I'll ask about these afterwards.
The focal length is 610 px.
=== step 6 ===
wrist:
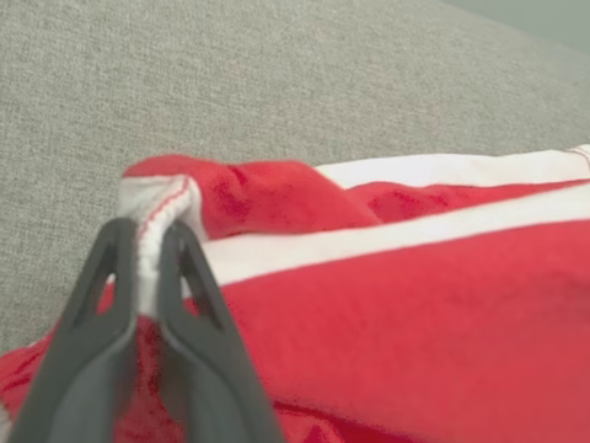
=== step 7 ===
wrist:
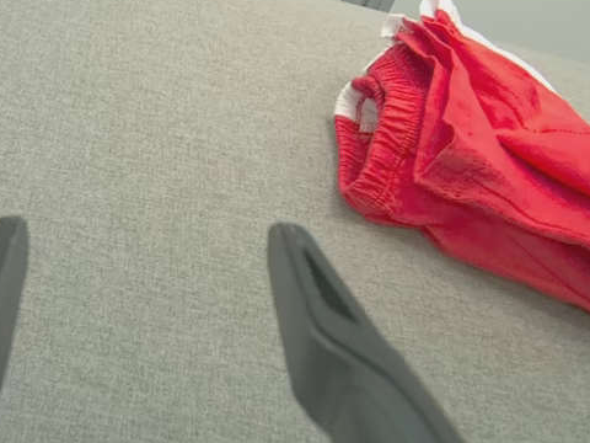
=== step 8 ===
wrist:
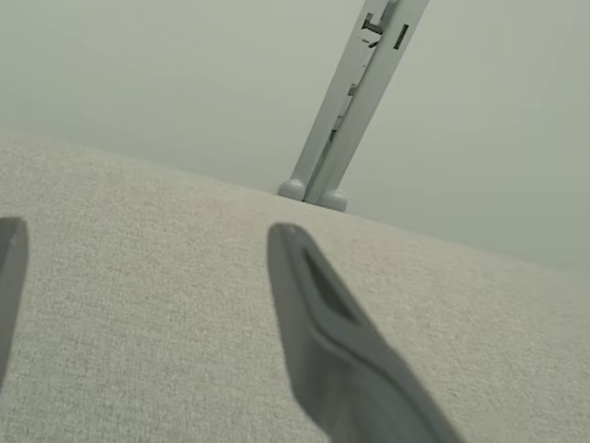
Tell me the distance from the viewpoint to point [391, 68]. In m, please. 0.901m
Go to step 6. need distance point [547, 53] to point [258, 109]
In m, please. 0.273m
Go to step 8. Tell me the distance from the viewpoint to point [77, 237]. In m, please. 0.364m
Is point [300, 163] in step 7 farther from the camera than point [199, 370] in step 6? Yes
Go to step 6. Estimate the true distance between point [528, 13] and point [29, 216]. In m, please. 0.826m
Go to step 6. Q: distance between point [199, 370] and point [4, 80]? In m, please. 0.155m
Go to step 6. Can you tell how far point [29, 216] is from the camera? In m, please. 0.167m
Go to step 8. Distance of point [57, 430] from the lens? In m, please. 0.246m
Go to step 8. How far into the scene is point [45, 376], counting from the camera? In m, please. 0.265m
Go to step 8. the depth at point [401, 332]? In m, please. 0.418m
